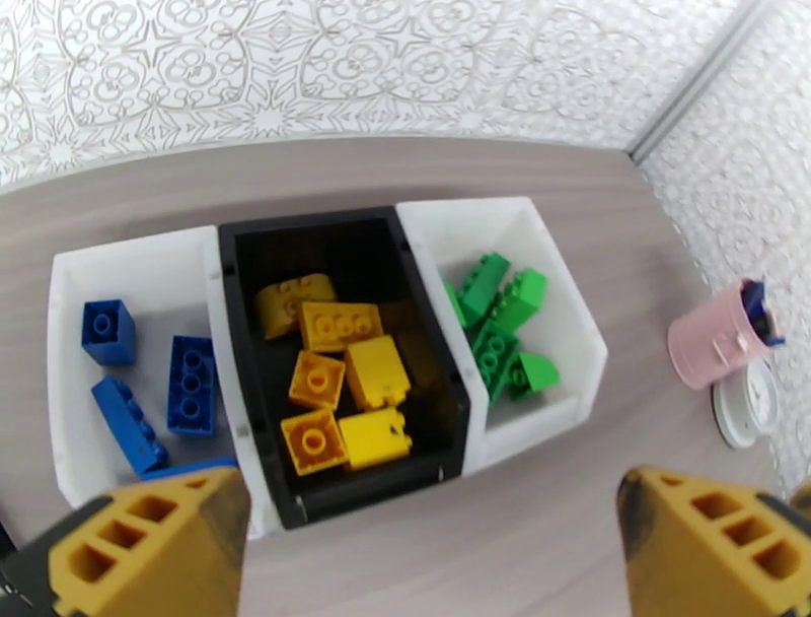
1. Suppose someone exchanges the positions of the yellow lego at column 375, row 439 and the green lego at column 519, row 300; where would the yellow lego at column 375, row 439 sit relative to the green lego at column 519, row 300 in the photo, left or right? Answer in JSON.
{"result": "right"}
2. Would a coin placed midway between the blue lego at column 107, row 326 and the green lego at column 519, row 300 be on the left of the green lego at column 519, row 300 in the photo? Answer in JSON.
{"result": "yes"}
3. Which of the yellow lego at column 375, row 439 or the blue lego at column 107, row 326 does not have the other one to its right, from the camera's view? Answer in JSON.
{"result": "the yellow lego"}
4. If this photo were flipped upside down, would the blue lego at column 107, row 326 appear above the yellow lego at column 375, row 439? Answer in JSON.
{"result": "no"}
